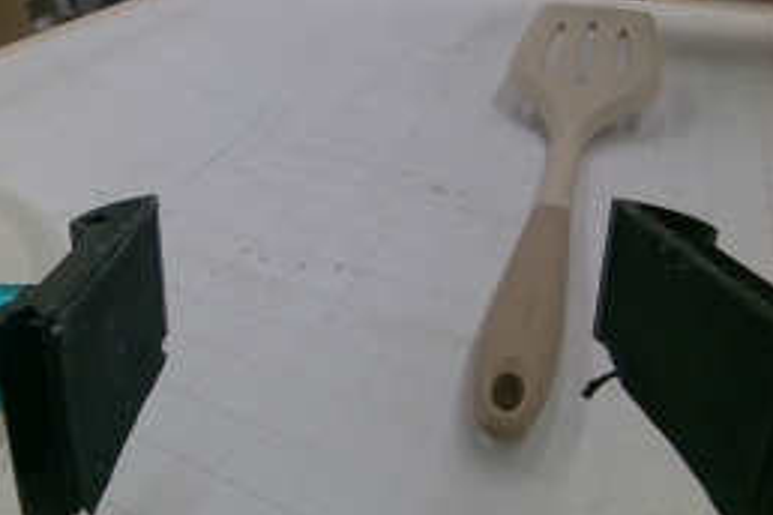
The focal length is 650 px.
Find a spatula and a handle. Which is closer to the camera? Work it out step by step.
Spatula: at (597, 67), depth ≈ 35.0 cm
Handle: at (522, 327), depth ≈ 19.6 cm
Depths: 19.6 < 35.0
Closer: handle
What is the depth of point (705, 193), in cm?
29.3
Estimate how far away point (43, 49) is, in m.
0.477
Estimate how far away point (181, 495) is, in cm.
17.2
